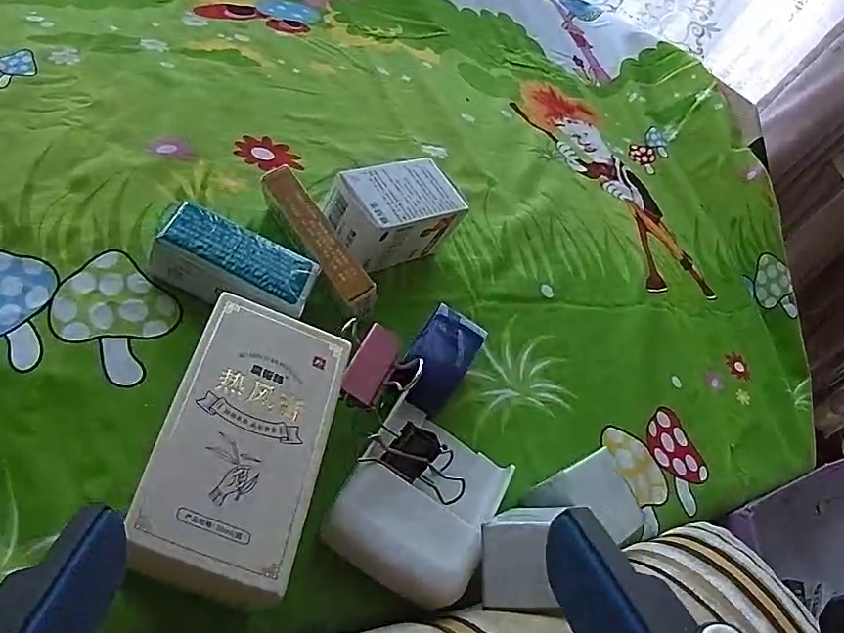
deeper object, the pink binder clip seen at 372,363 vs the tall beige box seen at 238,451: the pink binder clip
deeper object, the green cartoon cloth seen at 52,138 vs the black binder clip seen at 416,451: the green cartoon cloth
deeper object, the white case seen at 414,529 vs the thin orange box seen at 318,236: the thin orange box
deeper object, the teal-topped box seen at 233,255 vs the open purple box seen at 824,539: the open purple box
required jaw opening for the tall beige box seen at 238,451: 5.2cm
